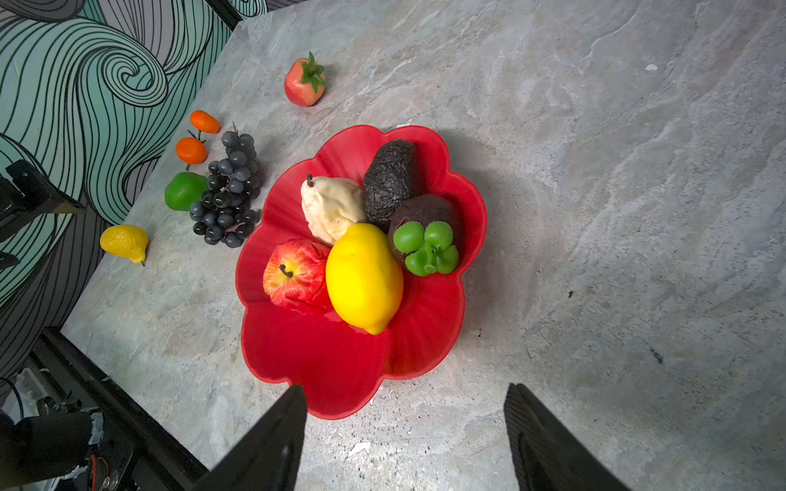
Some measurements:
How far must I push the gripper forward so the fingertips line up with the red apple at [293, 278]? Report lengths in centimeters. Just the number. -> 13.7
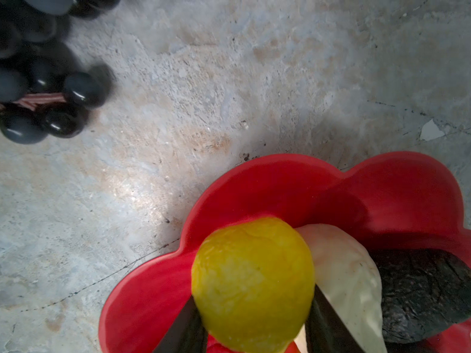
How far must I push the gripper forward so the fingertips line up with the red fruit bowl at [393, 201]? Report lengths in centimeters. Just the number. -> 4.6
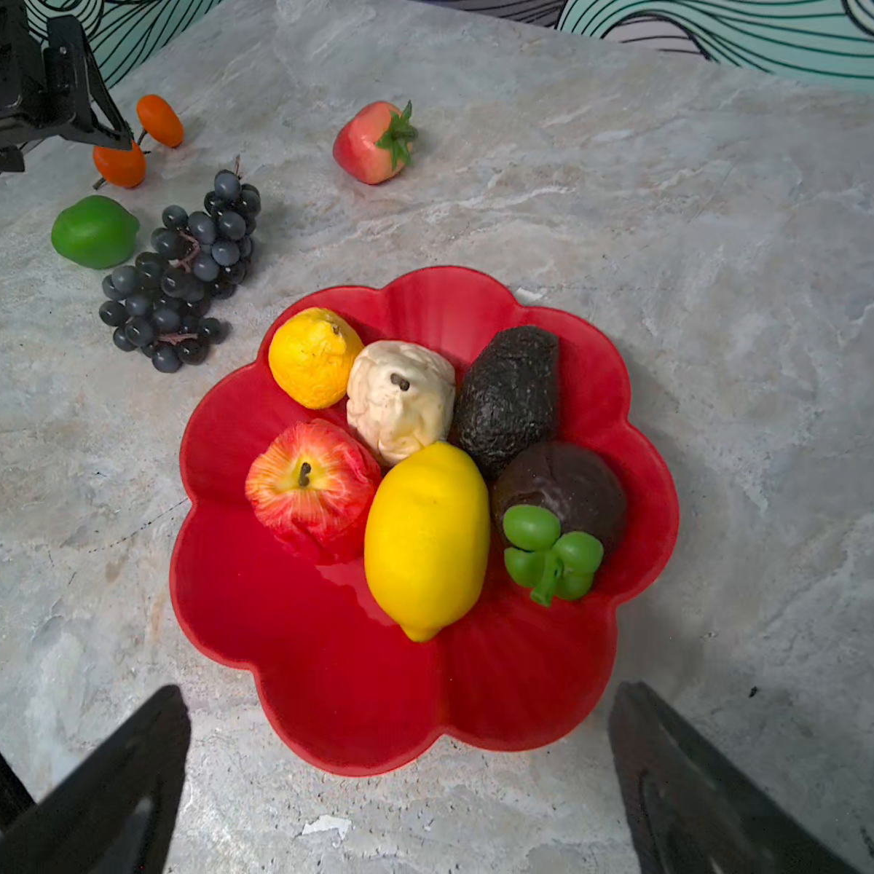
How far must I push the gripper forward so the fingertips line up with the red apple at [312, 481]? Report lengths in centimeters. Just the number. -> 14.4
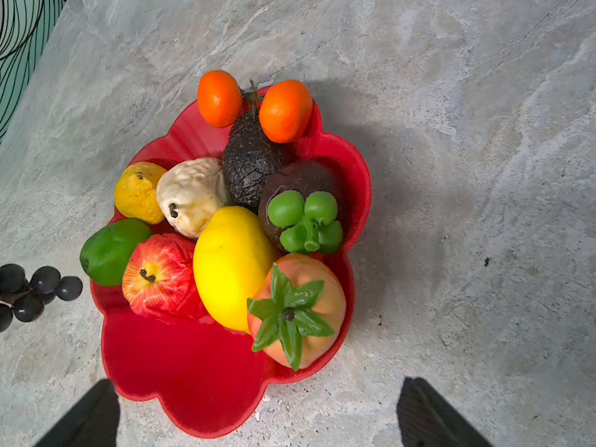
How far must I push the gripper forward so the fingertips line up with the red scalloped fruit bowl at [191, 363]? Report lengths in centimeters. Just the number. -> 13.1
